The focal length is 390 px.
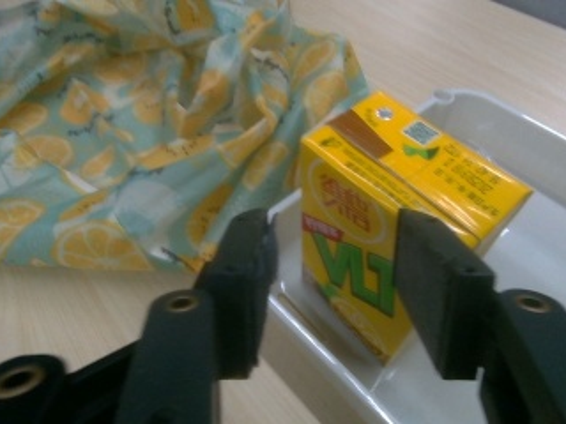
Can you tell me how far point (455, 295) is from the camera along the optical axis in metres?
0.070

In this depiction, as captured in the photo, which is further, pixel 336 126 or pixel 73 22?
pixel 73 22

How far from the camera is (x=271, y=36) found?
23.1cm

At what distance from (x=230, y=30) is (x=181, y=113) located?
0.062 metres

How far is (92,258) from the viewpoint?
0.191m

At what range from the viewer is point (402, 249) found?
0.312ft

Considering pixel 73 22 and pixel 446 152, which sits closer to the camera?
pixel 446 152

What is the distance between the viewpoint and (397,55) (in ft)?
1.195

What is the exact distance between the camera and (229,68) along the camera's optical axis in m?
0.205

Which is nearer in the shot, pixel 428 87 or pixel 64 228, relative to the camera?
pixel 64 228

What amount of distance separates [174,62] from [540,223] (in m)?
0.288

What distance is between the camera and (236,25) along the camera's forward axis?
0.246 m

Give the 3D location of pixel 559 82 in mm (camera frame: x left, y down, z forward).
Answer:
(-253, -119, 340)

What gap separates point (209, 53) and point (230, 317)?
177mm

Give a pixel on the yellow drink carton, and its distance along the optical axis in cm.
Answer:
(400,212), 10.0 cm

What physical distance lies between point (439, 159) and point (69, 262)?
17.7cm

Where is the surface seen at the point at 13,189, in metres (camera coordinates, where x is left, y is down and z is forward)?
(0.155, -0.013, 0.225)

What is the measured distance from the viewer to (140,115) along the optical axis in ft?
0.993
